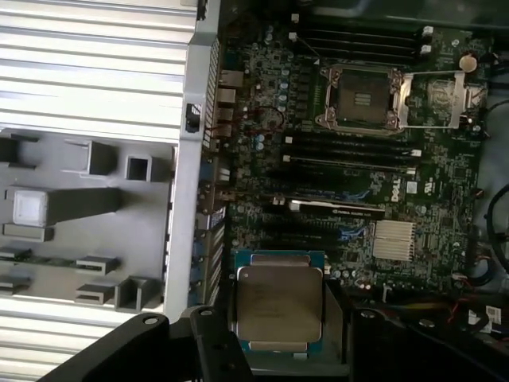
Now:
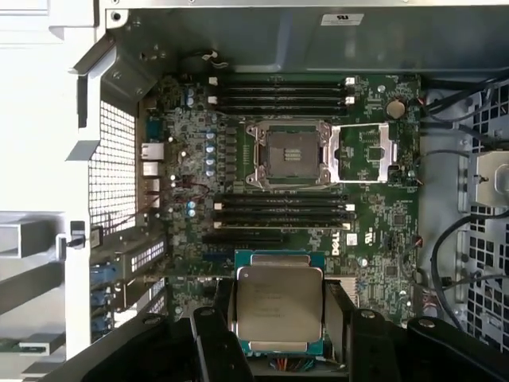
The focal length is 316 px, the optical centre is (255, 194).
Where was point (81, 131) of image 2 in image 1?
[199, 24]
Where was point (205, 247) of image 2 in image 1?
[268, 183]
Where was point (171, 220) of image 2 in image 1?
[237, 153]
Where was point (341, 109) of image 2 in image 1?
[413, 59]
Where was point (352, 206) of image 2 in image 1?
[419, 152]
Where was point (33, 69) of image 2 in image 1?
out of view
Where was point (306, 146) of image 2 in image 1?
[377, 92]
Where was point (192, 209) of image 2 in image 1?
[260, 143]
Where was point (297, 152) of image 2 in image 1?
[368, 97]
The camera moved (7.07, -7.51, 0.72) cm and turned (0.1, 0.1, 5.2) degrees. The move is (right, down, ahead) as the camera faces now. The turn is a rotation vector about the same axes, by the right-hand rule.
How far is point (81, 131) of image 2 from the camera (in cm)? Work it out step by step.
Same point in image 1: (199, 24)
Lens distortion: small
With the camera's turn undone = (199, 24) rotated by (-0.1, -0.1, -5.2) degrees = (183, 30)
Shift in x = 183 − 81 = 102 px
Pixels from centre = 183 − 255 = -72 px
Depth = (focal length × move right − pixels from centre × move ahead) / shift = (316 × 7.07 − (-72) × 0.72) / 102 = (2234.12 − (-51.84)) / 102 = 2285.96 / 102 = 22.4 cm
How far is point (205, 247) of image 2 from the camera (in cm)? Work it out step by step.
Same point in image 1: (268, 183)
Lens distortion: small
With the camera's turn undone = (268, 183) rotated by (-0.1, -0.1, -5.2) degrees = (266, 182)
Shift in y = 182 − 247 = -65 px
Pixels from centre = 182 − 194 = -12 px
Depth = (focal length × move down − pixels from centre × move ahead) / shift = (316 × (-7.51) − (-12) × 0.72) / (-65) = (-2373.16 − (-8.64)) / (-65) = -2364.52 / (-65) = 36.4 cm
